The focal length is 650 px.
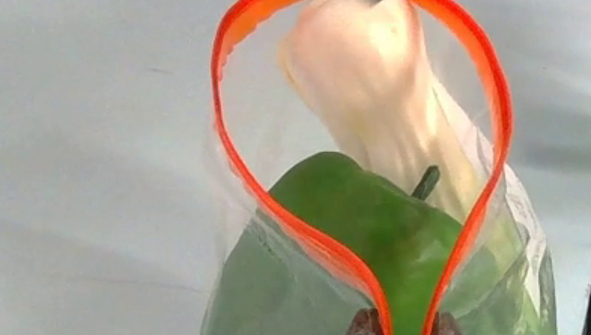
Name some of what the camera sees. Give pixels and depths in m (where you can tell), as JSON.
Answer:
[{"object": "zipper", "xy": [484, 63]}, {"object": "white stalk", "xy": [372, 54]}, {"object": "green leaf", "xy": [379, 229], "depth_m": 0.171}]

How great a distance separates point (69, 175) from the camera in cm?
53.9

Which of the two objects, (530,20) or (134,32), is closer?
(530,20)

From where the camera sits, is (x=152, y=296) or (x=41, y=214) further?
(x=41, y=214)

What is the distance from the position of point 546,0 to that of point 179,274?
392 millimetres

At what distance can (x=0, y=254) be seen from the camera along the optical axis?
19.67 inches

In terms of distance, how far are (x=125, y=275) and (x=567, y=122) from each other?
0.34 meters

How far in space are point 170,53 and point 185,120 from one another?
88mm

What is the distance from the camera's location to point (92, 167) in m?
0.54

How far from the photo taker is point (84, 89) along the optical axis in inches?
23.67

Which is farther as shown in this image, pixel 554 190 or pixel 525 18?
pixel 525 18

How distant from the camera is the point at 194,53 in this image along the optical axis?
60.6 centimetres

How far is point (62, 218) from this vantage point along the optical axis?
51.1 centimetres

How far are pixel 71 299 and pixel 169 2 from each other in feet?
1.04

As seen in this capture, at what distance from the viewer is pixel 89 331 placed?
442mm

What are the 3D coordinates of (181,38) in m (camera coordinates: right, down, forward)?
(-0.097, -0.113, 0.623)

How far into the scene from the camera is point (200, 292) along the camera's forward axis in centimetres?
44.4

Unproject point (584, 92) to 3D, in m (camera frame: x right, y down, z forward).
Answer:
(0.228, -0.061, 0.490)
